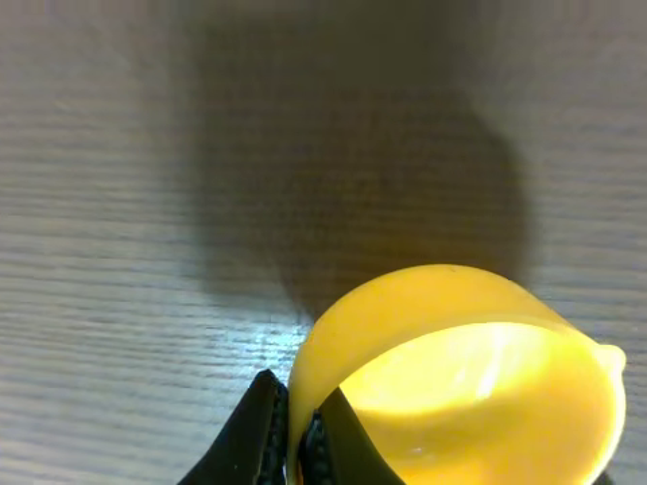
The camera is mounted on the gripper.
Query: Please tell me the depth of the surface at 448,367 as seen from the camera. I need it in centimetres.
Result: 10.8 cm
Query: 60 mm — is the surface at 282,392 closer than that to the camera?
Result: No
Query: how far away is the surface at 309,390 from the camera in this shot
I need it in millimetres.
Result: 79 mm
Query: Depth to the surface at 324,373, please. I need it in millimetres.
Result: 80 mm
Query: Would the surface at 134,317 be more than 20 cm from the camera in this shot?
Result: No
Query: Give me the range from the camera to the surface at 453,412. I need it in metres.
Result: 0.111 m
